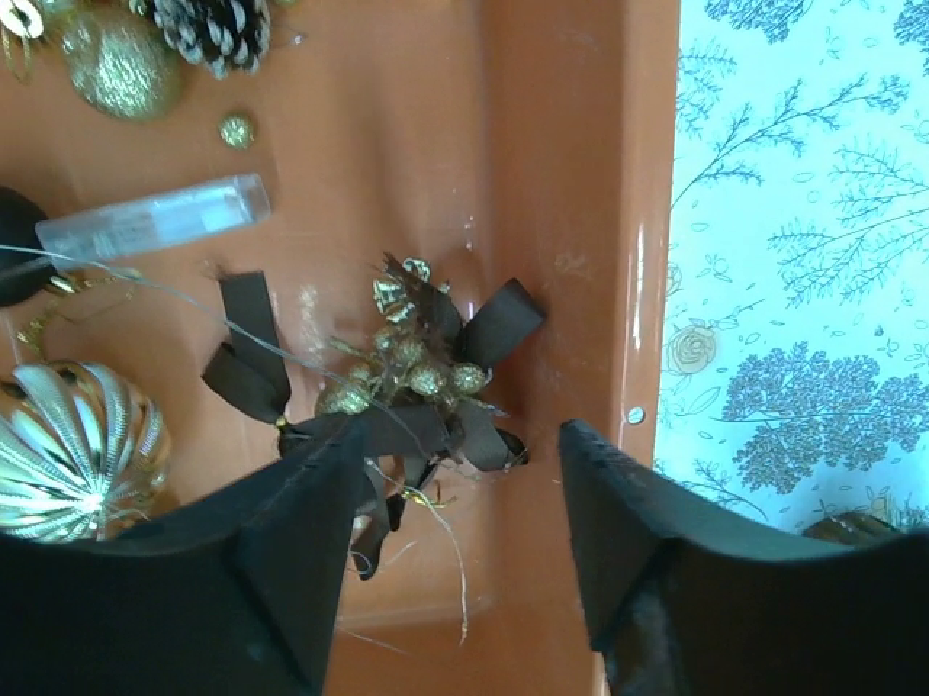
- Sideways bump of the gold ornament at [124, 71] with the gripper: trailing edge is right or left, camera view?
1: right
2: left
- 1
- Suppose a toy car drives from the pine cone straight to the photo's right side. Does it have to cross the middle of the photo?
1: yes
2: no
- 1
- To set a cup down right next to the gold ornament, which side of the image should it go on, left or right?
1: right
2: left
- 2
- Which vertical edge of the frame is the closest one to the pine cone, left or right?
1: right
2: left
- 2
